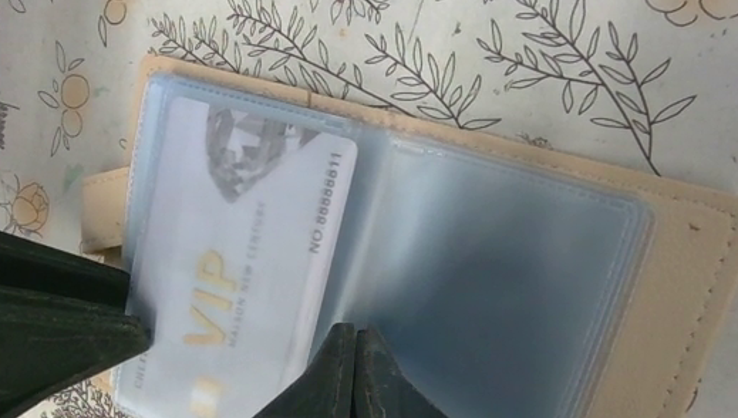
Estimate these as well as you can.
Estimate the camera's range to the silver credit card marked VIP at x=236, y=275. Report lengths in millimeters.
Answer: Around 157mm.
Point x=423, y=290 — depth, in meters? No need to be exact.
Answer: Estimated at 0.14m.
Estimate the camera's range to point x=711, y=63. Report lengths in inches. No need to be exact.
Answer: Looks like 5in.
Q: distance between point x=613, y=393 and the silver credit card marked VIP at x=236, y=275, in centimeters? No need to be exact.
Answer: About 9cm.
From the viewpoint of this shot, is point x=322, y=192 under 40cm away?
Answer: yes
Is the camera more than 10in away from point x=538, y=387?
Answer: no
